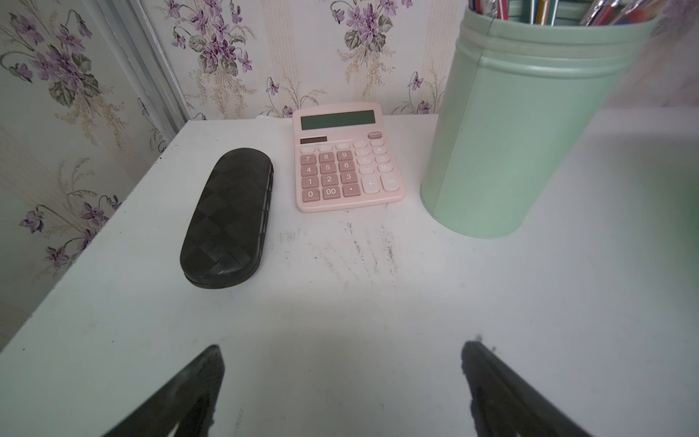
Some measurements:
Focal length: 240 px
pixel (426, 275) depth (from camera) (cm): 21
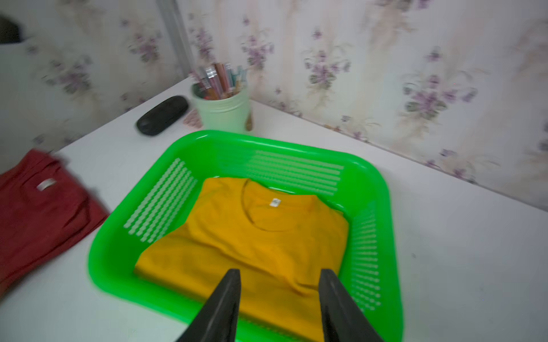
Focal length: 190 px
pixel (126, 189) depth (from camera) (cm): 41
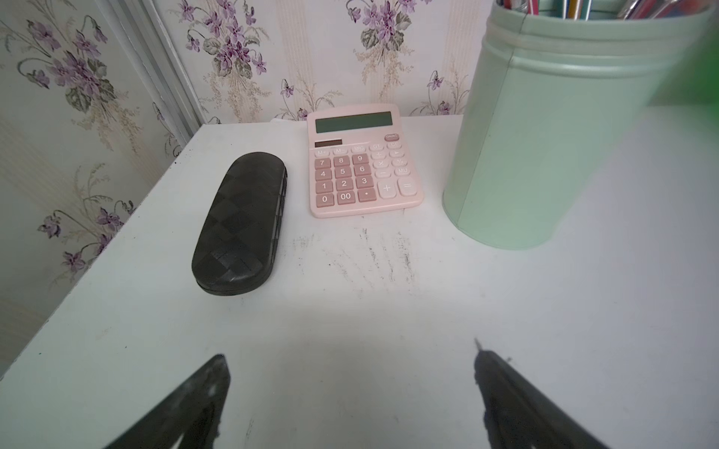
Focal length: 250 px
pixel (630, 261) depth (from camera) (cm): 21
